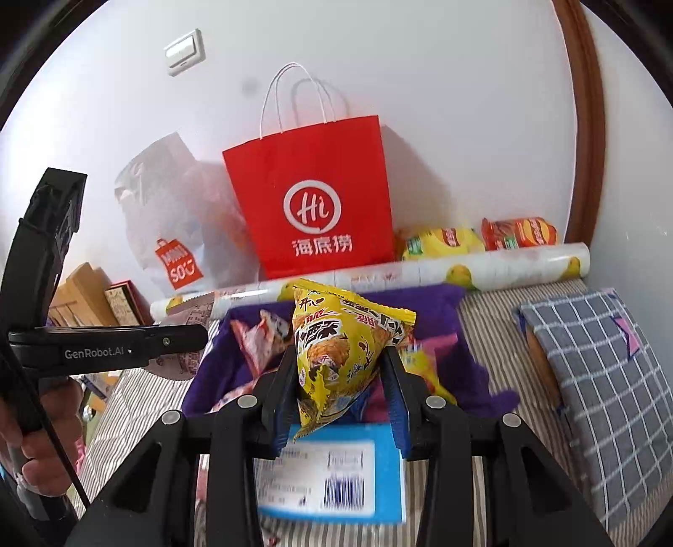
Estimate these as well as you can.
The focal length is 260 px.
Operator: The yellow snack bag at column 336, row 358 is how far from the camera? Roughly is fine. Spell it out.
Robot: nine centimetres
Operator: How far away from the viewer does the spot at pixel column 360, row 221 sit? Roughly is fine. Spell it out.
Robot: thirty-seven centimetres
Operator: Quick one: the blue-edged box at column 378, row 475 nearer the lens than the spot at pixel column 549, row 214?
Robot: yes
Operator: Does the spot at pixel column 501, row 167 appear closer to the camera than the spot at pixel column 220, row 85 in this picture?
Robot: no
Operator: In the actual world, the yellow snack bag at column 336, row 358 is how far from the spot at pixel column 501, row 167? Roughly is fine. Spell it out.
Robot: fifty-one centimetres
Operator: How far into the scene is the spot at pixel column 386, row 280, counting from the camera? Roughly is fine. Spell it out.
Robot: thirty-seven centimetres
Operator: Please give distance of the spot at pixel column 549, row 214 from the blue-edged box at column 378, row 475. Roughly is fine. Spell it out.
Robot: sixty-one centimetres
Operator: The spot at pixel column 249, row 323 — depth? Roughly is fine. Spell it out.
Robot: thirty-nine centimetres
